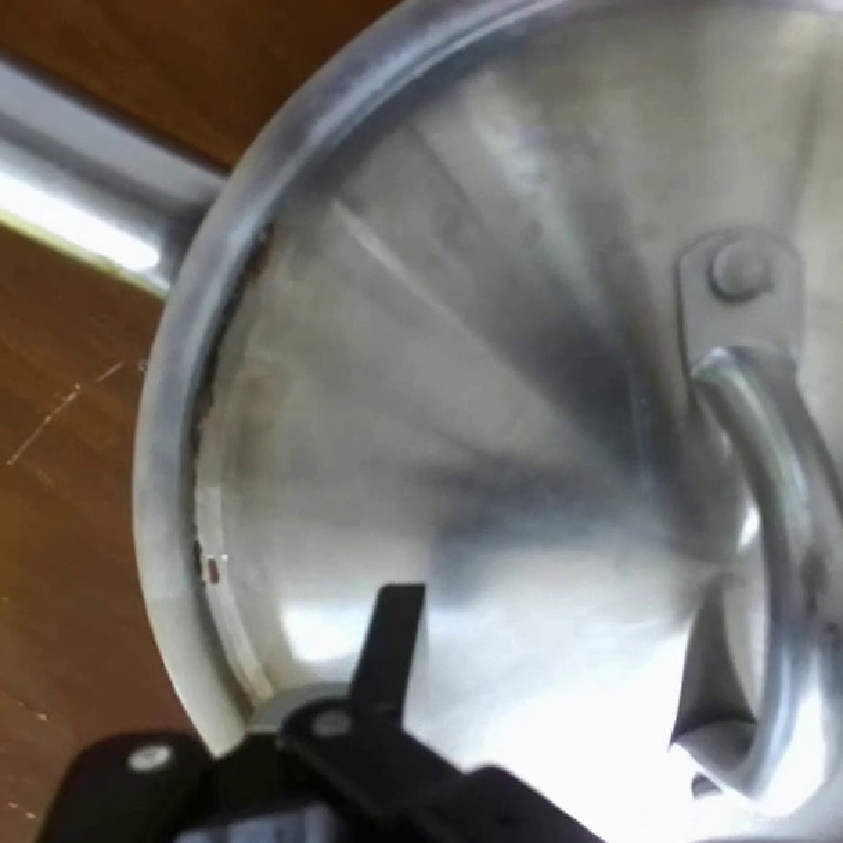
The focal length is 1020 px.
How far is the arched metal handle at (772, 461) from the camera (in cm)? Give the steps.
Actual size: about 8.7 cm
Edge pixels: (764, 808), (778, 246)
Size in the image = sqrt((778 - 764)^2 + (808 - 246)^2) = 562 px
Distance from the camera = focal length * actual size / size in the image = 1020 * 8.7 / 562 = 15.8 cm
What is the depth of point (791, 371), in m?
0.157
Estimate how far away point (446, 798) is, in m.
0.094
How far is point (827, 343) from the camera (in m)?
0.165
